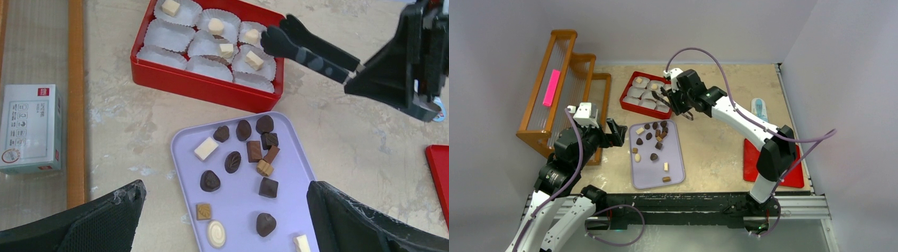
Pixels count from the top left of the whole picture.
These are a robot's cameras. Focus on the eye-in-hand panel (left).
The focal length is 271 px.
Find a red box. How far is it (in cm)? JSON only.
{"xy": [202, 91], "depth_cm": 45.0}
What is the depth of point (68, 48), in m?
0.415
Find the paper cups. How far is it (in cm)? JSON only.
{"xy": [163, 35], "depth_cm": 47.5}
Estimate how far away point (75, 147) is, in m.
0.359
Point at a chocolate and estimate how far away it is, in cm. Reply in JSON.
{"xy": [209, 180], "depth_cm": 40.3}
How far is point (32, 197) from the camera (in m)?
0.340
